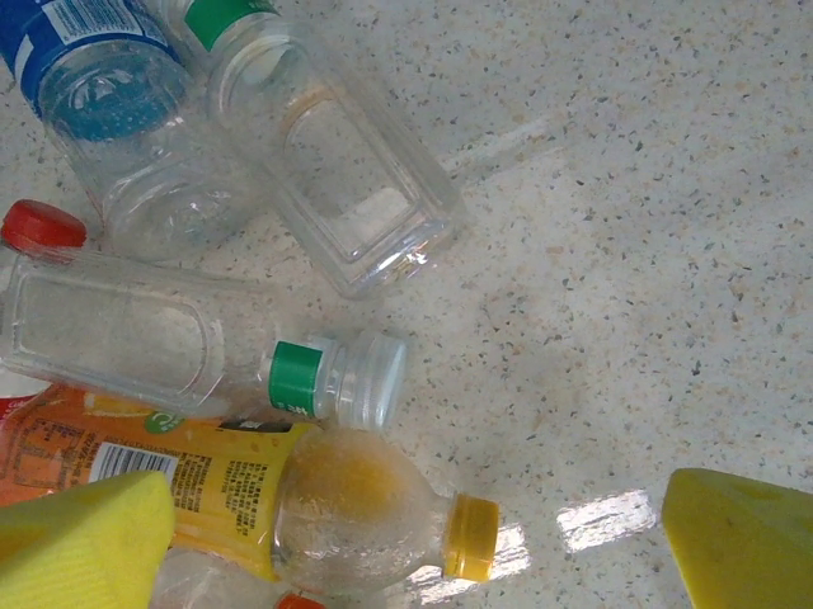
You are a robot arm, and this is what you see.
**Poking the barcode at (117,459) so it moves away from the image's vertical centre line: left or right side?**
Right.

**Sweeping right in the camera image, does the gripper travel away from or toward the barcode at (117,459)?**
Away from.

